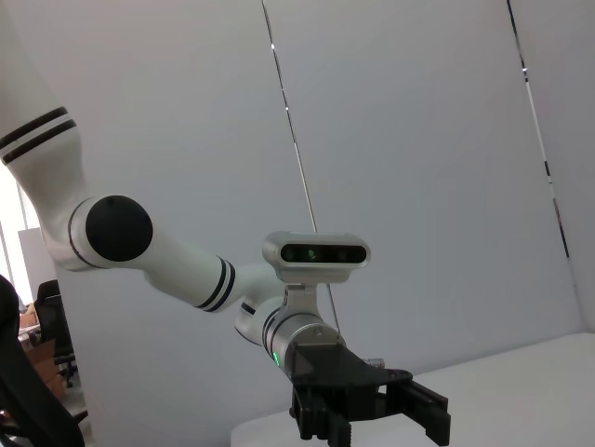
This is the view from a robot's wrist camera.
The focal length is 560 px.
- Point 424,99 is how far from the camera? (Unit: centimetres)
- 92.6 cm.
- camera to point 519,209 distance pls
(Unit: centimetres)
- Looks like 94.2 cm.
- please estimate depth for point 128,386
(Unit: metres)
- 0.869 m, roughly.
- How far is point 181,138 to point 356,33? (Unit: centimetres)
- ~32.9 cm
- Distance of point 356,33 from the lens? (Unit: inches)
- About 36.1 in.
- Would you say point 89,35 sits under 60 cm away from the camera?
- no
